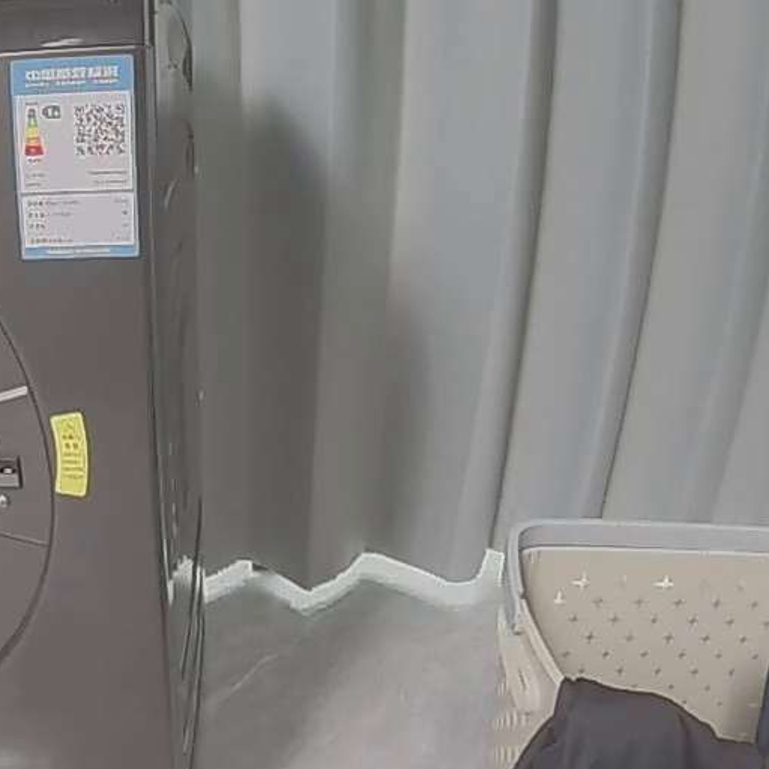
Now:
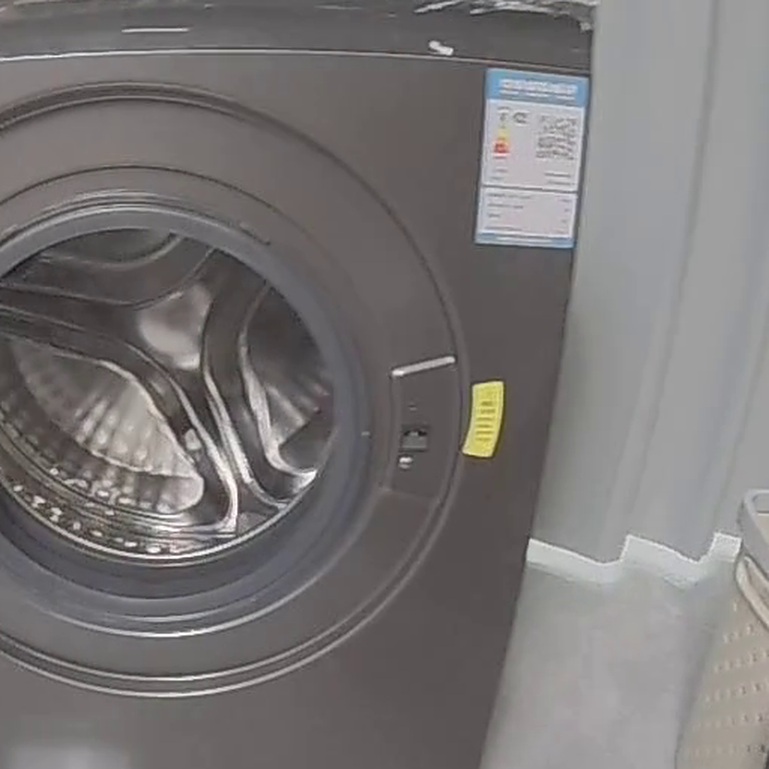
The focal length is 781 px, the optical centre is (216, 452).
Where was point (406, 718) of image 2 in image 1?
[76, 768]
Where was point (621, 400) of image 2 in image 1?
[463, 411]
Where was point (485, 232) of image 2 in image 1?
[31, 246]
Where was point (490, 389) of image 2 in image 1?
[69, 422]
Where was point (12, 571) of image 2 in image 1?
out of view
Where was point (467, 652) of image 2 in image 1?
[122, 704]
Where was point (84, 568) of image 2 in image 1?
out of view
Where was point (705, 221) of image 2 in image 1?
[555, 213]
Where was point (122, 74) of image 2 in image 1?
out of view
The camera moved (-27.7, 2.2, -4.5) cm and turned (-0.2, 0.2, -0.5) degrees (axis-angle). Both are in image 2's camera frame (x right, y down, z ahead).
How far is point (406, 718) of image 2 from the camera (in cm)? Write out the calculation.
In image 1: (76, 768)
Lens distortion: too large to triangulate
Depth ~ 63.8 cm
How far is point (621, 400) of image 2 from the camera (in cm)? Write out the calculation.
In image 1: (463, 411)
Lens distortion: too large to triangulate
Depth ~ 112.2 cm
